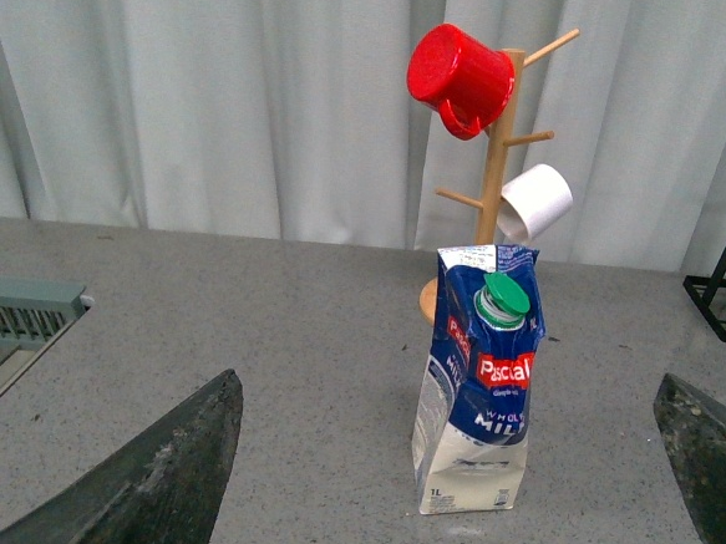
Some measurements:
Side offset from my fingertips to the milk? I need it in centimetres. Right: 3.8 centimetres
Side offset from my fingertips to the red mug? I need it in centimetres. Right: 4.3 centimetres
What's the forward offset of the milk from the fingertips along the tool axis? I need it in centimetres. 14.7 centimetres
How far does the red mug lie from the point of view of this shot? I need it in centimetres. 40.7 centimetres
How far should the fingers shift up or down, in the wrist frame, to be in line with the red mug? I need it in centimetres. Up: 1.9 centimetres
